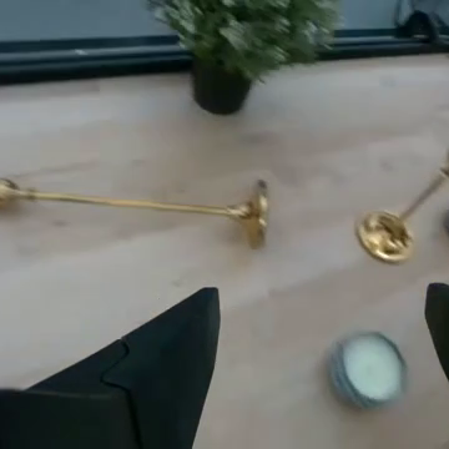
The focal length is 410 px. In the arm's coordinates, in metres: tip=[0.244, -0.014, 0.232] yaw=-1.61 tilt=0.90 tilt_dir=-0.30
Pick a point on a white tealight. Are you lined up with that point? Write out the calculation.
White tealight: pixel (372, 362)
Going straight down, the gripper lands at: (196, 401)
Error right in the image ~ 0.141 m
Error up in the image ~ 0.034 m
Image right, in the arm's axes = (cos(yaw), sin(yaw)) = (cos(-1.61), sin(-1.61)) = (-0.039, -0.999)
Image up, in the arm's axes = (-sin(yaw), cos(yaw)) = (0.999, -0.039)
Move = error right * image right + error up * image up = 0.141 * (-0.039, -0.999) + 0.034 * (0.999, -0.039) = (0.028, -0.142) m
Goal = tip + move = (0.244, -0.014) + (0.028, -0.142) = (0.272, -0.156) m
Distance to move = sqrt(0.028**2 + (-0.142)**2) = 0.145 m
Lined up (within 0.02 m)? 0.145 >= 0.02, so no
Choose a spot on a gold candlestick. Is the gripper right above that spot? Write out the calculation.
Gold candlestick: pixel (383, 231)
Going straight down, the gripper lands at: (196, 401)
Error right in the image ~ 0.186 m
Error up in the image ~ 0.182 m
Image right, in the arm's axes = (cos(yaw), sin(yaw)) = (cos(-1.61), sin(-1.61)) = (-0.039, -0.999)
Image up, in the arm's axes = (-sin(yaw), cos(yaw)) = (0.999, -0.039)
Move = error right * image right + error up * image up = 0.186 * (-0.039, -0.999) + 0.182 * (0.999, -0.039) = (0.175, -0.193) m
Goal = tip + move = (0.244, -0.014) + (0.175, -0.193) = (0.419, -0.207) m
Distance to move = sqrt(0.175**2 + (-0.193)**2) = 0.261 m
Lined up (within 0.02 m)? 0.261 >= 0.02, so no
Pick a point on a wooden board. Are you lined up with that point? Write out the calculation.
Wooden board: pixel (18, 287)
Going straight down, the gripper lands at: (196, 401)
Error right in the image ~ -0.152 m
Error up in the image ~ 0.080 m
Image right, in the arm's axes = (cos(yaw), sin(yaw)) = (cos(-1.61), sin(-1.61)) = (-0.039, -0.999)
Image up, in the arm's axes = (-sin(yaw), cos(yaw)) = (0.999, -0.039)
Move = error right * image right + error up * image up = -0.152 * (-0.039, -0.999) + 0.080 * (0.999, -0.039) = (0.086, 0.149) m
Goal = tip + move = (0.244, -0.014) + (0.086, 0.149) = (0.330, 0.135) m
Distance to move = sqrt(0.086**2 + 0.149**2) = 0.172 m
Lined up (within 0.02 m)? 0.172 >= 0.02, so no
